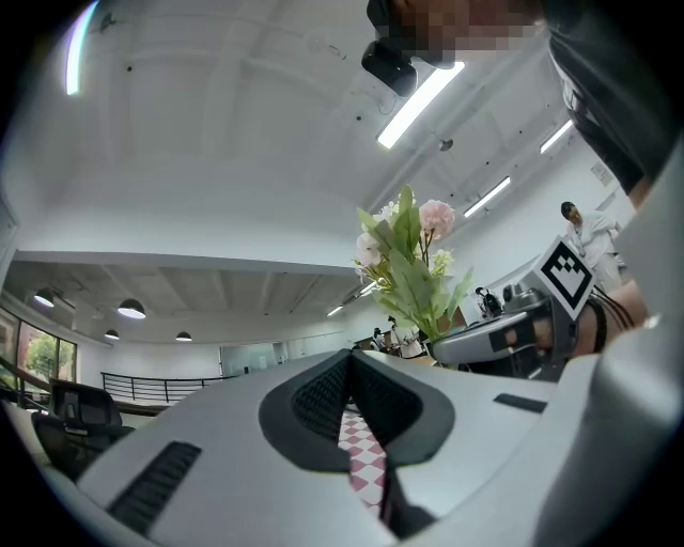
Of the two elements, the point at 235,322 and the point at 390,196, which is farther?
the point at 235,322

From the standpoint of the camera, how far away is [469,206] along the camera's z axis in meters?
3.37

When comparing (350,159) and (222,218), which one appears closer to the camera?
(222,218)

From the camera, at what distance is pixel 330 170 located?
2.52m

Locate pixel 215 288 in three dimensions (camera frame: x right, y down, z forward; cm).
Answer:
(-382.1, 46.8, 404.3)

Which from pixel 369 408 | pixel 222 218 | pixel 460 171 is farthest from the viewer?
pixel 460 171

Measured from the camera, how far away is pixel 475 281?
407.9 centimetres

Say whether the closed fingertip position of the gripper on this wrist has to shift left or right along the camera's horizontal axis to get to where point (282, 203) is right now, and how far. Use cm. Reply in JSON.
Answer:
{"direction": "left", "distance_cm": 93.1}

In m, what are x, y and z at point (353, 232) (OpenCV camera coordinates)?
(0.166, -0.730, 2.808)

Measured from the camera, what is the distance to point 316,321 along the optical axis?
699.1cm

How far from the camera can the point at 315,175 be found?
2.56 metres

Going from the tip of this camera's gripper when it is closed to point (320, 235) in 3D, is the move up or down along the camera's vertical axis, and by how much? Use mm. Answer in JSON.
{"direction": "up", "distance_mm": 610}

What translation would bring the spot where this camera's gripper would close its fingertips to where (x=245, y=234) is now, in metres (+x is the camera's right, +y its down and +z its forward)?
(-1.143, -0.501, 1.552)

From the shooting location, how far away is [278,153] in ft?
6.92

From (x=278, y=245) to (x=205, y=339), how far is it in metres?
5.79

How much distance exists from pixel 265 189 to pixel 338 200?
4.641 feet

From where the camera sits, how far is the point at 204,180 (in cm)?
165.3

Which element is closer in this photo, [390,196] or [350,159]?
[350,159]

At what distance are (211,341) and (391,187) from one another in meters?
7.38

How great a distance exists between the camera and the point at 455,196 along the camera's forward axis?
308.6 cm

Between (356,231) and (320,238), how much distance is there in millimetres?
865

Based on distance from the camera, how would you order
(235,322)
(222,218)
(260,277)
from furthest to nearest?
(235,322), (260,277), (222,218)

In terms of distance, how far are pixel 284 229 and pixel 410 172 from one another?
2.53 metres

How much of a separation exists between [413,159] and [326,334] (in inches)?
275.70

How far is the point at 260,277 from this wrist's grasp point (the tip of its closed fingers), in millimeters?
4565

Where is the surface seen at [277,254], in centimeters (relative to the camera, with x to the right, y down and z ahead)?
(-76.3, -21.3, 176.3)

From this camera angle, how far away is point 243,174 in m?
2.07
